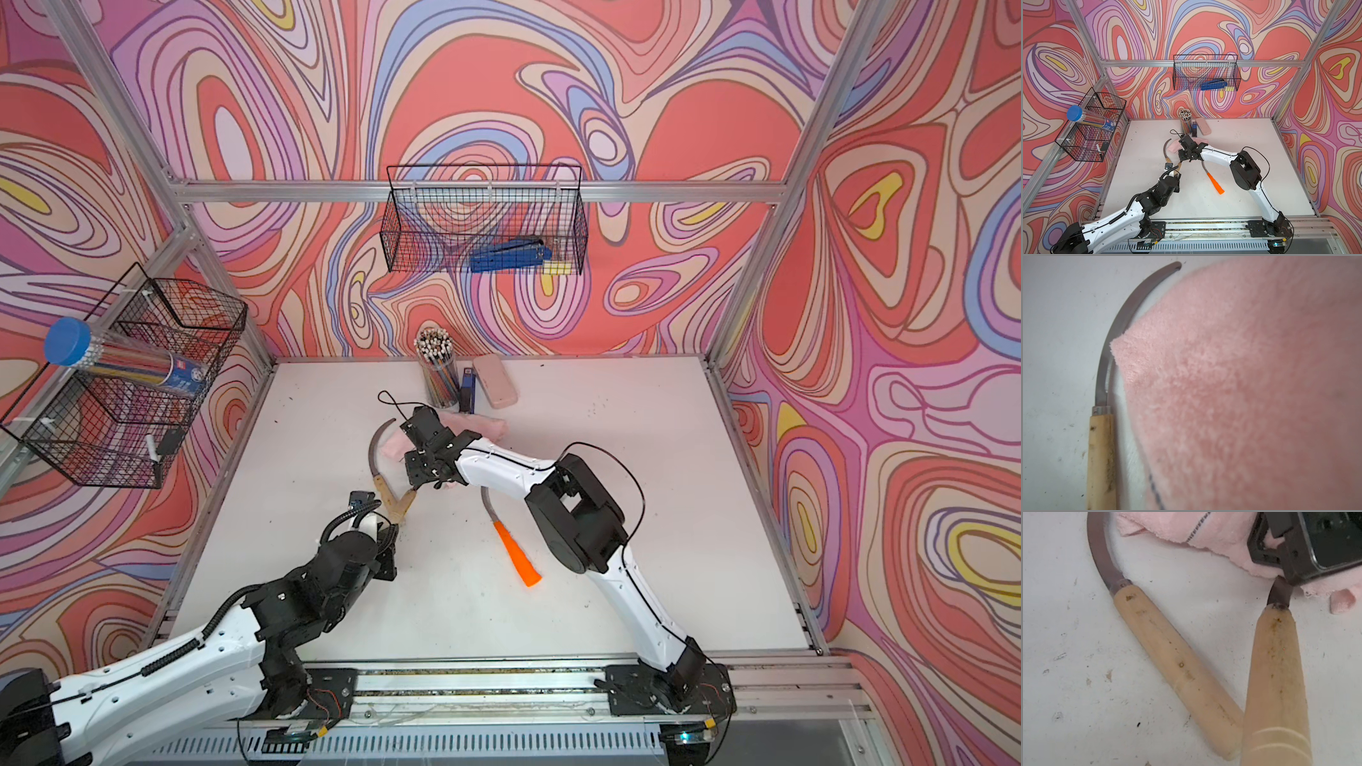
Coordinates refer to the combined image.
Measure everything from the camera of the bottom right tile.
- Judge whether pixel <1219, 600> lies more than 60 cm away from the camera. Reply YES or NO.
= NO
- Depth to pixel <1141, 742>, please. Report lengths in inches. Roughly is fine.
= 8
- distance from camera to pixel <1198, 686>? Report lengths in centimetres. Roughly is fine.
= 20
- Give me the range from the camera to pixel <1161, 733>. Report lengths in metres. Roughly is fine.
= 0.21
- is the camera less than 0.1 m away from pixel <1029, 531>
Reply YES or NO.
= NO
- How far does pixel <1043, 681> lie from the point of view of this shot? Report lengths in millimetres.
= 240
